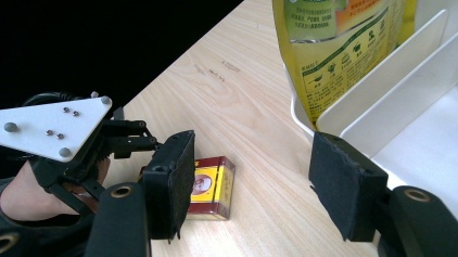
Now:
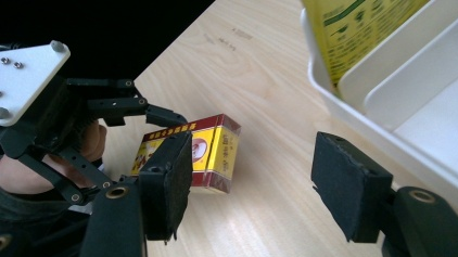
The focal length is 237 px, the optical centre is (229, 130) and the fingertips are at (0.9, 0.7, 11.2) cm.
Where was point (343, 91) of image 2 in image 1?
[321, 128]
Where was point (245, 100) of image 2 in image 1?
[234, 129]
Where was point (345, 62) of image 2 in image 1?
[322, 104]
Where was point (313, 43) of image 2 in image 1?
[293, 89]
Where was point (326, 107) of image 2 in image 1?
[307, 139]
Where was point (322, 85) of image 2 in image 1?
[303, 122]
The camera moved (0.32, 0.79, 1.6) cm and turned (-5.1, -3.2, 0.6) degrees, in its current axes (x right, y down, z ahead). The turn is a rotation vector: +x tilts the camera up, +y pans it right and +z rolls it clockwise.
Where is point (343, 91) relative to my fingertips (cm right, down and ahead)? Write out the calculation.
Match in image 1: (321, 128)
Lens distortion: small
With the camera's turn undone = (321, 128) rotated by (5.1, 3.2, -0.6) degrees = (337, 105)
Parallax in y = 105 − 91 = 14 px
Pixels from centre = 105 − 130 = -25 px
Depth = (focal length × move down − pixels from centre × move ahead) ÷ parallax = (237 × 0.79 − (-25) × 1.6) ÷ 14 = (187.23 − (-40)) ÷ 14 = 227.23 ÷ 14 = 16.2 cm
Right of the camera = (x − centre x) × depth ÷ focal length = (343 − 229) × 16.2 ÷ 237 = 7.8 cm
Down from the camera = (y − centre y) × depth ÷ focal length = (91 − 130) × 16.2 ÷ 237 = -2.7 cm
From the fingertips = (right, down, depth) − fingertips = (7.8, -2.7, 16.2) − (0.9, 0.7, 11.2) = (6.9, -3.4, 5.0) cm
Is that point where the fingertips would close? no
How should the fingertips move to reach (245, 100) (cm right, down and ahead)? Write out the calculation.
Match in image 1: (234, 129)
Lens distortion: small
With the camera's turn undone = (234, 129) rotated by (5.1, 3.2, -0.6) degrees = (247, 108)
Parallax in y = 108 − 100 = 8 px, too small to triangulate
Depth by eye ≈ 27.3 cm
Right of the camera = (x − centre x) × depth ÷ focal length = (245 − 229) × 27.3 ÷ 237 = 1.8 cm
Down from the camera = (y − centre y) × depth ÷ focal length = (100 − 130) × 27.3 ÷ 237 = -3.5 cm
From the fingertips = (right, down, depth) − fingertips = (1.8, -3.5, 27.3) − (0.9, 0.7, 11.2) = (0.9, -4.2, 16.1) cm
Is that point where the fingertips would close? no
